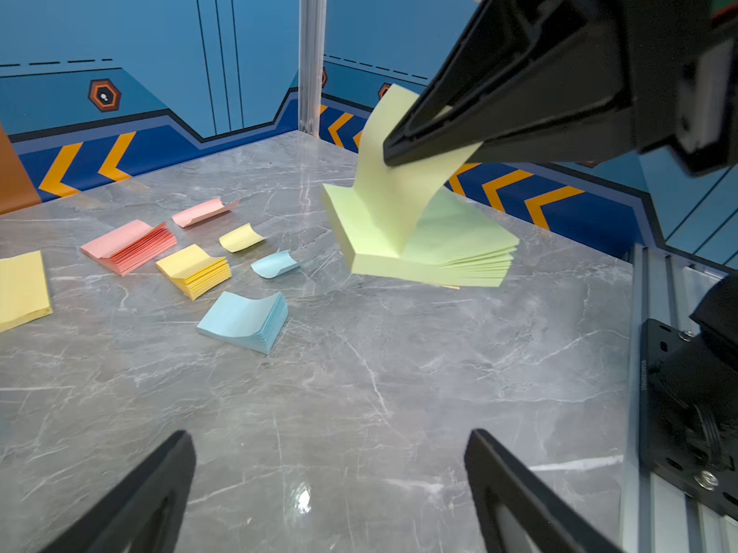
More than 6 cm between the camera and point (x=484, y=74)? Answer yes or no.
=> yes
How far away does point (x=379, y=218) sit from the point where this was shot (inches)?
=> about 6.0 in
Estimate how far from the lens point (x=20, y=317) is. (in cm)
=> about 25.5 cm
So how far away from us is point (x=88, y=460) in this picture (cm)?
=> about 20.0 cm
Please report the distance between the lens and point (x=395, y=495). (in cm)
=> about 23.1 cm
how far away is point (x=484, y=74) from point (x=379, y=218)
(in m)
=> about 0.068 m
